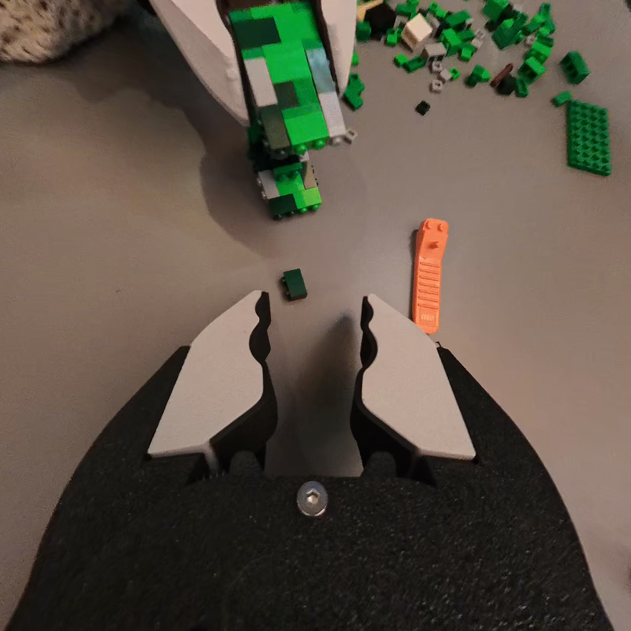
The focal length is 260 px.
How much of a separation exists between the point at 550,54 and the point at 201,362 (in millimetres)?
371

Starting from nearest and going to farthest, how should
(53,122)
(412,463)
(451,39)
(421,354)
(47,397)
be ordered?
(412,463) → (421,354) → (47,397) → (53,122) → (451,39)

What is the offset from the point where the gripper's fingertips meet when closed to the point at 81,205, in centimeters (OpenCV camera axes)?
(-13.7, -5.5, 1.1)

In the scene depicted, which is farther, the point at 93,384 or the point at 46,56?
the point at 46,56

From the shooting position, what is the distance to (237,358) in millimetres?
86

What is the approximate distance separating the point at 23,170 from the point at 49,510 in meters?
0.185

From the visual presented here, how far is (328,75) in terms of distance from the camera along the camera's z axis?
0.105 meters

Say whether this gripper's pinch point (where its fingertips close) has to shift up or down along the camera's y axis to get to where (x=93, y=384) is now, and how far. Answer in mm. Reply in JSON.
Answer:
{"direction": "down", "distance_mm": 45}

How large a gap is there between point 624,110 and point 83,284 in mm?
427

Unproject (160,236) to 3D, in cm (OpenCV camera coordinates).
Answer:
(-9.1, -4.7, 15.6)

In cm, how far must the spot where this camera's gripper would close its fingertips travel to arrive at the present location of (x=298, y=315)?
1.8

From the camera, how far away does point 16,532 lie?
11.7cm

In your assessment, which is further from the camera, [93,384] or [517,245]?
[517,245]

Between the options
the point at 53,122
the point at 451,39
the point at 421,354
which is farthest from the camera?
the point at 451,39

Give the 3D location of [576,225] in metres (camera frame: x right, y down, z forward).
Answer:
(0.189, -0.065, 0.191)

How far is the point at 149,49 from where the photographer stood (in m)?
0.185

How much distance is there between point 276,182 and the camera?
15.4 cm

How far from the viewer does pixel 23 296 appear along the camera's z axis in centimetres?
14.0

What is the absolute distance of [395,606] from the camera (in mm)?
38

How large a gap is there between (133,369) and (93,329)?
0.031 m

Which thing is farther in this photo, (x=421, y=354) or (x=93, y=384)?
(x=93, y=384)

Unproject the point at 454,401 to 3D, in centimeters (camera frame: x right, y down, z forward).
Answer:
(3.8, 2.4, 7.3)

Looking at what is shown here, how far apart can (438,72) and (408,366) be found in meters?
0.253

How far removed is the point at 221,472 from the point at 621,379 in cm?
23.9

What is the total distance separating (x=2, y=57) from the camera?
0.541 feet

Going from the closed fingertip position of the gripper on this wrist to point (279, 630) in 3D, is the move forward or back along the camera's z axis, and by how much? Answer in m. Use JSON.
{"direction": "back", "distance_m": 0.107}

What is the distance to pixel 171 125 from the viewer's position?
0.174 m
